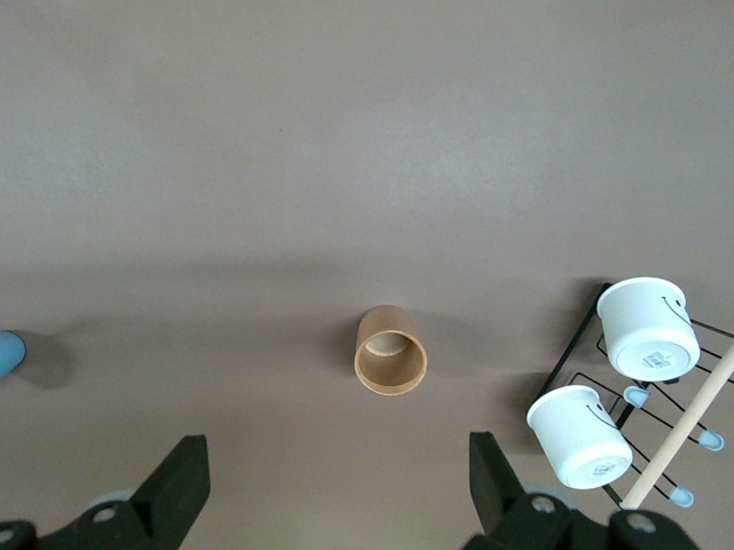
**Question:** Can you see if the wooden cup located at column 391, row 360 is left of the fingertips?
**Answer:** no

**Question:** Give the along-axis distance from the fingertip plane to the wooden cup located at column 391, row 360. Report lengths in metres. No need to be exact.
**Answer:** 0.42 m

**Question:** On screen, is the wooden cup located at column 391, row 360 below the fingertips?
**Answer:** no

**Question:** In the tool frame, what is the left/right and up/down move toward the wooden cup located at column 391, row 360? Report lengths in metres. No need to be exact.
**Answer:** right by 0.04 m and down by 0.10 m

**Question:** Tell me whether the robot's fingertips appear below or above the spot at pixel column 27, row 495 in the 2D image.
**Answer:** above

